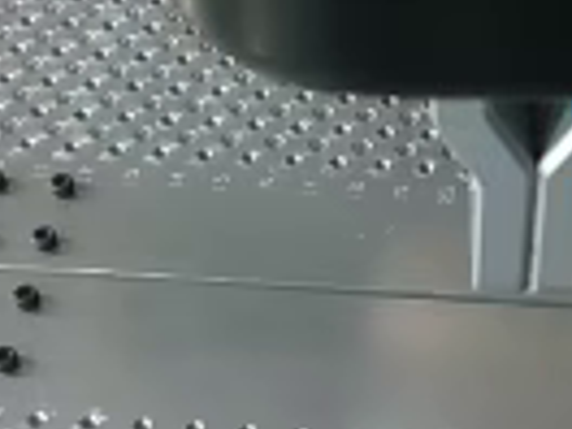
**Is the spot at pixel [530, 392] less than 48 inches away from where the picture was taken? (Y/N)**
Y

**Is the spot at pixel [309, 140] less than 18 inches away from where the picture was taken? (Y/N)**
N

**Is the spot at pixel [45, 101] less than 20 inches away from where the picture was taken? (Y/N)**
N

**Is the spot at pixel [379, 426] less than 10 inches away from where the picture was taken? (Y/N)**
N

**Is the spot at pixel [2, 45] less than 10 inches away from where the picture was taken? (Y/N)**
N

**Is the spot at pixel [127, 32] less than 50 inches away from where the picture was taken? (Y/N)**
Y

